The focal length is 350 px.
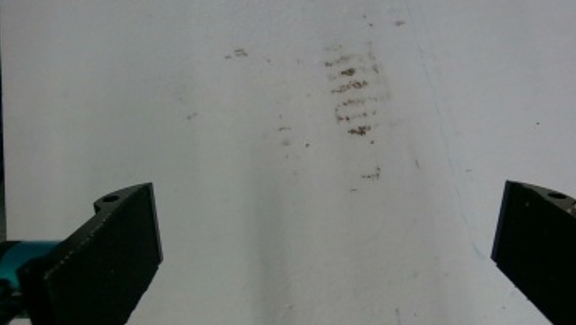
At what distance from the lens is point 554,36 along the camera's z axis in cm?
28.7

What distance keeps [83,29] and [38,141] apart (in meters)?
0.09

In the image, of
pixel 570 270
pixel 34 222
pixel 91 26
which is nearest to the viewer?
pixel 570 270

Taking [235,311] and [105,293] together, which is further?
[235,311]

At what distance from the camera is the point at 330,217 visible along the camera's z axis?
0.24 metres

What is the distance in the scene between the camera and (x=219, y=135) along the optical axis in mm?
243

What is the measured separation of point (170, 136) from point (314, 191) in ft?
0.34

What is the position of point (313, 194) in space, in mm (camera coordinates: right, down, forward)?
(17, 22, 240)

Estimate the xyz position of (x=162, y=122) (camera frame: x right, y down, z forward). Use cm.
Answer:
(-8.6, -2.8, 24.1)

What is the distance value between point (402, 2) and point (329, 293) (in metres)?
0.23

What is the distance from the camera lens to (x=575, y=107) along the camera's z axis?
0.901 feet

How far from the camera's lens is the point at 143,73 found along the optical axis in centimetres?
24.7

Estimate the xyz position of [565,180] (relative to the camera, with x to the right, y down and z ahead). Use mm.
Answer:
(207, 13, 260)

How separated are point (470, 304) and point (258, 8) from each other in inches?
10.19

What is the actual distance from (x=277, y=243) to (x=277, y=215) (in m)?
0.02

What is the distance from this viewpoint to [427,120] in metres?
0.26

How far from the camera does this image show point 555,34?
11.31 inches

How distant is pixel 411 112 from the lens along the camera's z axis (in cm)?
26.0

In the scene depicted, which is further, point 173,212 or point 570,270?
point 173,212

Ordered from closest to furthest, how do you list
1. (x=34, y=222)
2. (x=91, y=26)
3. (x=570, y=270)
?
(x=570, y=270) < (x=34, y=222) < (x=91, y=26)

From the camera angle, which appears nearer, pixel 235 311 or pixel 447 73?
pixel 235 311

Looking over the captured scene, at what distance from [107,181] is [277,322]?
0.14m

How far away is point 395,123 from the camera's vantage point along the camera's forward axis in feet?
0.84
